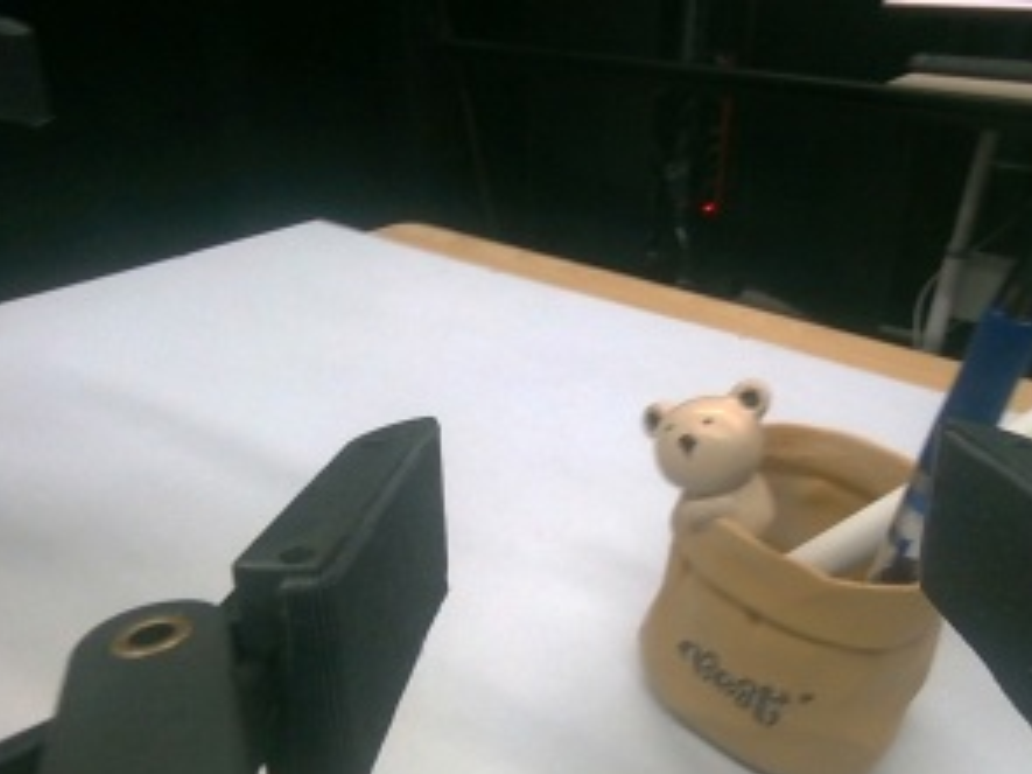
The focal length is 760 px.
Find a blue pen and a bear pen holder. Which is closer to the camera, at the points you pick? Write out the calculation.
Blue pen: pixel (1012, 323), depth ~ 13.7 cm
Bear pen holder: pixel (788, 649), depth ~ 18.8 cm
Compare the depths: 13.7 < 18.8
Closer to the camera: blue pen
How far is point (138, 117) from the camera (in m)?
1.058
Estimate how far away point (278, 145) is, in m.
1.249
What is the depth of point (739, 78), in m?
1.121
